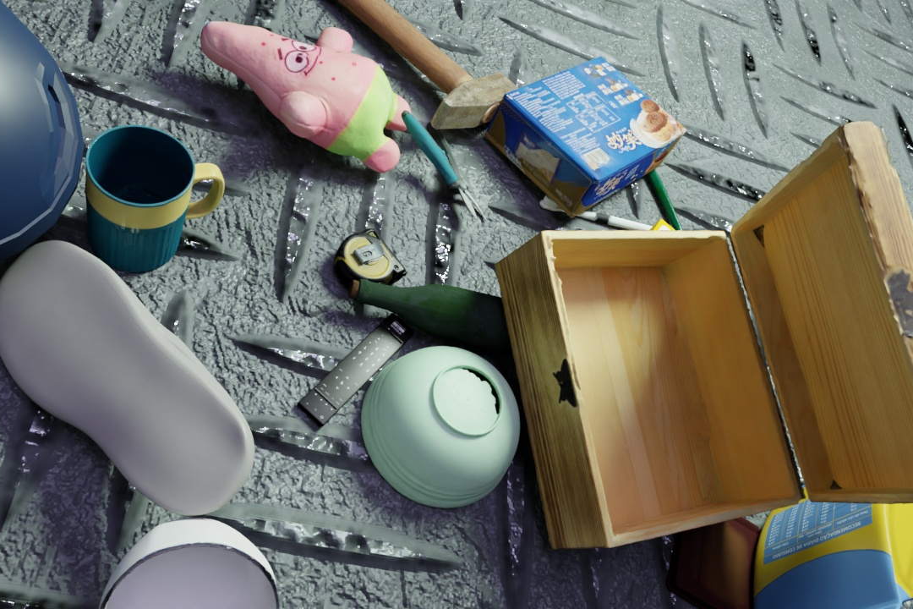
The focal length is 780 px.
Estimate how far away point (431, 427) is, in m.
0.655
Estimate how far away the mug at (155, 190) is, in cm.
67.0
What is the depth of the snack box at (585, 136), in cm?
95.7
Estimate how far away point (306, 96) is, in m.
0.764
